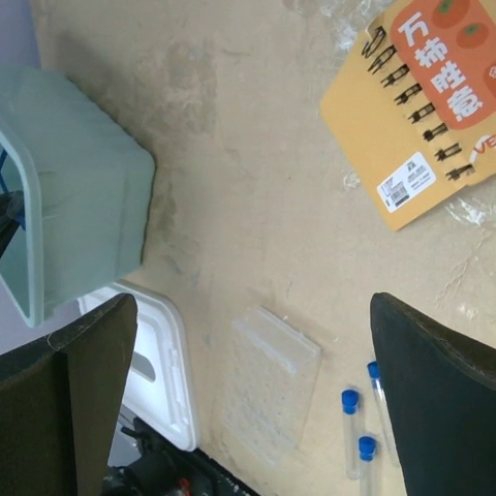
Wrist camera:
<question>Provide the 3D position vector of the tan spiral notebook in the camera's frame, axes x right, y down, z forward, in cm.</question>
<answer>10.7, -8.8, 22.0</answer>
